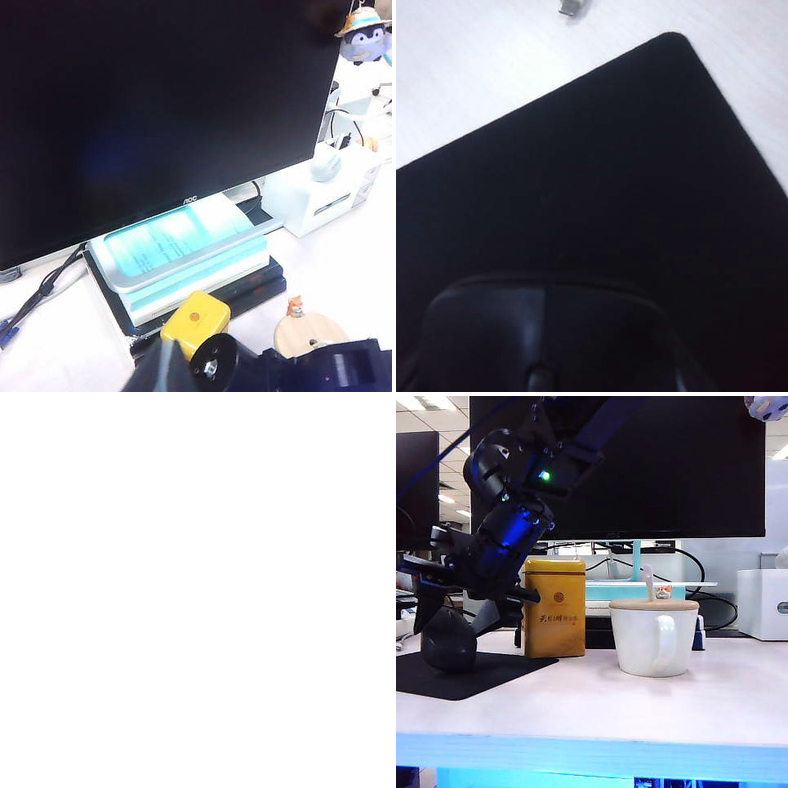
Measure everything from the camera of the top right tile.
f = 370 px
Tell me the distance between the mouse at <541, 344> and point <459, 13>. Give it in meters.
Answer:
Approximately 0.19 meters.
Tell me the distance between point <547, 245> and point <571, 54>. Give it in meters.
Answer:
Approximately 0.09 meters.
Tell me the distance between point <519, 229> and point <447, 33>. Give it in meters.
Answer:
Approximately 0.12 meters.
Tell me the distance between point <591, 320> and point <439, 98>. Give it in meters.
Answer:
Approximately 0.16 meters.
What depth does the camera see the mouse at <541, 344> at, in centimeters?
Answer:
Approximately 8 centimeters.
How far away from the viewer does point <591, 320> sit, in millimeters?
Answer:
Approximately 82 millimeters.
